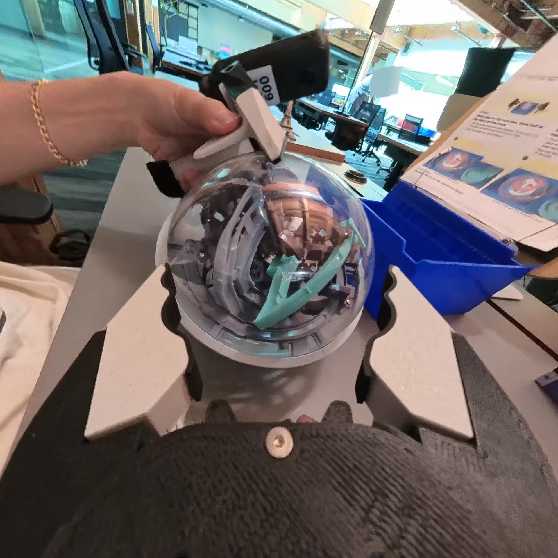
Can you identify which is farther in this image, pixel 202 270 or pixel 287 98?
pixel 287 98

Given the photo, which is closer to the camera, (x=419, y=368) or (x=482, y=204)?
(x=419, y=368)

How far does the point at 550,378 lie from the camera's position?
274mm

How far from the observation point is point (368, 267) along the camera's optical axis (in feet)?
0.423

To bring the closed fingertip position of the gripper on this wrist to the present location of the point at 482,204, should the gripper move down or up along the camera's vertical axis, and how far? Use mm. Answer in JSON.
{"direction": "up", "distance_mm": 104}

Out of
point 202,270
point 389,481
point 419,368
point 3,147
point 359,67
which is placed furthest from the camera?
point 359,67

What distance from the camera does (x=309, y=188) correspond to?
0.395ft

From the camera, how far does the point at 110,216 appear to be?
30.2 centimetres

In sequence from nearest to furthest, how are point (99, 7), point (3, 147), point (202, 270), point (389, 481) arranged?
point (389, 481)
point (202, 270)
point (3, 147)
point (99, 7)

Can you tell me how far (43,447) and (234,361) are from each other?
0.509 feet

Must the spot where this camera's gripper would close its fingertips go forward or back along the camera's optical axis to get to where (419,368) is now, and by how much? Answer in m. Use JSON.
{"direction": "back", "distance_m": 0.083}

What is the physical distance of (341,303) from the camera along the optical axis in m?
0.122

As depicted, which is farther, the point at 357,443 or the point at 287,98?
the point at 287,98

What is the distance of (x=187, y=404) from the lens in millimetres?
73

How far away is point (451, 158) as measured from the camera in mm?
442

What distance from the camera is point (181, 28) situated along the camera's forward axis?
468.3 cm

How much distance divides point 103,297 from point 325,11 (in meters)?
7.174

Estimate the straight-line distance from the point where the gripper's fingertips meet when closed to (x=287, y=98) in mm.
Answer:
189

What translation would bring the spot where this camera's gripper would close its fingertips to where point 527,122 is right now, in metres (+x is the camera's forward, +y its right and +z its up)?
(0.225, 0.402, 0.238)

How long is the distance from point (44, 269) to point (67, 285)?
0.196ft

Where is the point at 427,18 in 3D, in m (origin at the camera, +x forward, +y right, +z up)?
(4.719, 2.996, 5.252)

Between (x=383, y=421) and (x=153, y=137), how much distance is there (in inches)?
10.79

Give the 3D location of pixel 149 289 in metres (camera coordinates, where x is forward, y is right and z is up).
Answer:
(0.101, -0.056, -0.004)

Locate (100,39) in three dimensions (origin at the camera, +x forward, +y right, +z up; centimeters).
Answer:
(247.3, -188.0, 253.1)

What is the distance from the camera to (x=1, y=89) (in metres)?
0.199

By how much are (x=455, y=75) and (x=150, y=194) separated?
690.8cm

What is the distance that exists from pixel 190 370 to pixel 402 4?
7463mm
